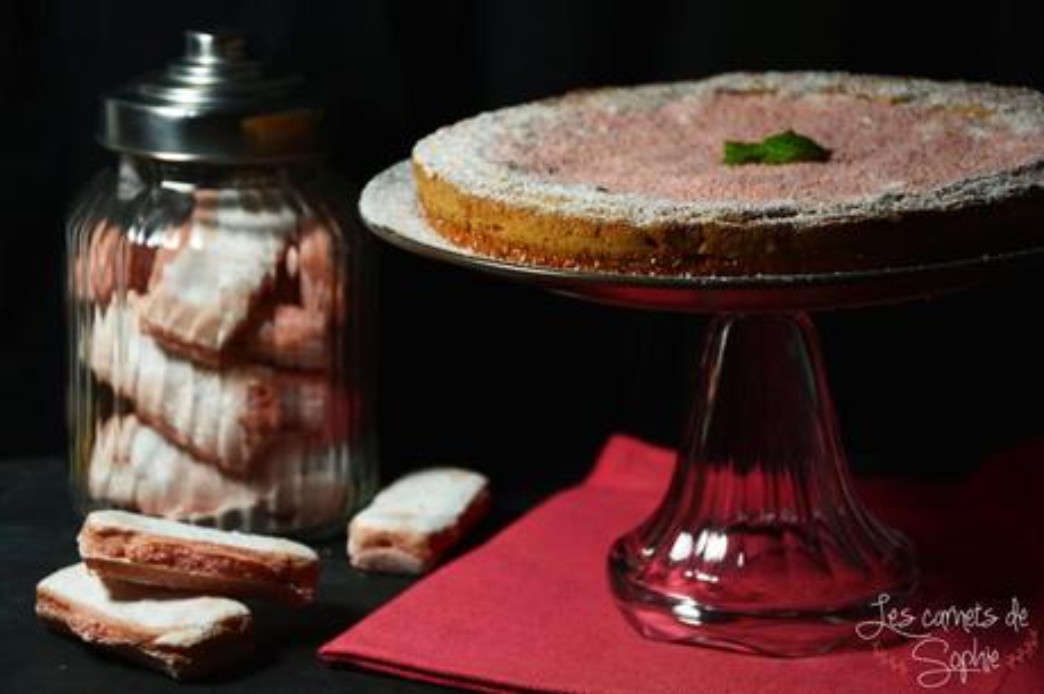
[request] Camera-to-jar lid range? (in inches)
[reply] approx. 43.6 in
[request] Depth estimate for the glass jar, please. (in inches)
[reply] approx. 44.0 in
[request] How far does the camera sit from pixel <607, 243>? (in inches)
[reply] approx. 38.5 in
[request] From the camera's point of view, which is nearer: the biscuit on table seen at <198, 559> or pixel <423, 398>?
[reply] the biscuit on table seen at <198, 559>
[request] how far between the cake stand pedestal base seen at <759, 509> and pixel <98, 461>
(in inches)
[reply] approx. 10.1 in
